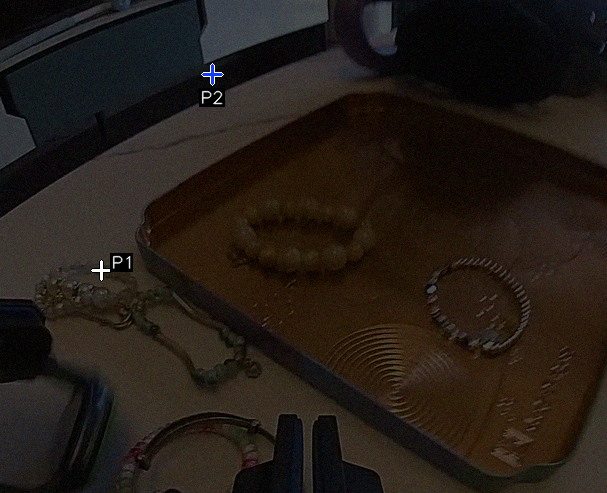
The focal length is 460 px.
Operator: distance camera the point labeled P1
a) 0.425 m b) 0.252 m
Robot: b
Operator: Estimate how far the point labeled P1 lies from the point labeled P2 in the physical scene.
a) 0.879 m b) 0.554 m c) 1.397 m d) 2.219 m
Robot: c
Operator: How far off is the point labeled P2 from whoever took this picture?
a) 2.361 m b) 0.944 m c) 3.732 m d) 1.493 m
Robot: d
